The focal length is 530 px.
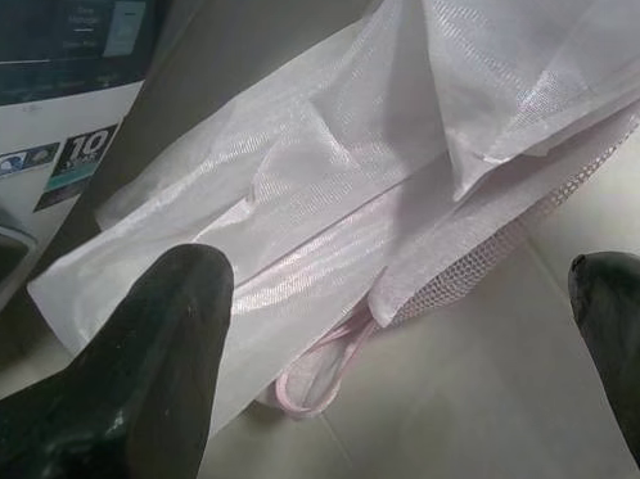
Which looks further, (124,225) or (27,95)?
(124,225)

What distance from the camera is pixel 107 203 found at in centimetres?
53.2

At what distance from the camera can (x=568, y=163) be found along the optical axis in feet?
0.92

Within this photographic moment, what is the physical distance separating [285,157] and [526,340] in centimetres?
22.2

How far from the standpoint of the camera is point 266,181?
0.35 m

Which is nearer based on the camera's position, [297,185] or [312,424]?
[297,185]

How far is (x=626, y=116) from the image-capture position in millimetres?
250

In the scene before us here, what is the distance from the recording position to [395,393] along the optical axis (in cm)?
45.5

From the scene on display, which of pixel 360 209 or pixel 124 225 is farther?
pixel 124 225

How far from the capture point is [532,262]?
0.37 meters

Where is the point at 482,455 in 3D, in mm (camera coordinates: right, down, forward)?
(132, 174, 424)

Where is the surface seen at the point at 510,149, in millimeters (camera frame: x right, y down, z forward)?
(85, -40, 227)

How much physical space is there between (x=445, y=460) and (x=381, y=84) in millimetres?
322

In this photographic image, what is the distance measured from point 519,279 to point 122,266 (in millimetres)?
306

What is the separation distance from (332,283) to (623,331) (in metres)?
0.28

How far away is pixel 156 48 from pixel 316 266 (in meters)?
0.19

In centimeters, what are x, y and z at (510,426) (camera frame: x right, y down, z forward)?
(14.9, 14.6, 40.6)

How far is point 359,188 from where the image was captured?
323mm

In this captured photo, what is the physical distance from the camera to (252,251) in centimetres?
36.8

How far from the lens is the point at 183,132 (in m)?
0.53

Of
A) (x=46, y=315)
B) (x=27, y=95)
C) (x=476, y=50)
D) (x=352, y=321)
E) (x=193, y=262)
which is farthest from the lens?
(x=46, y=315)

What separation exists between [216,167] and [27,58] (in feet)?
0.43

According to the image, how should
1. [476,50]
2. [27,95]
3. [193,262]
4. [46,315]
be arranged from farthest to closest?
[46,315] → [27,95] → [476,50] → [193,262]
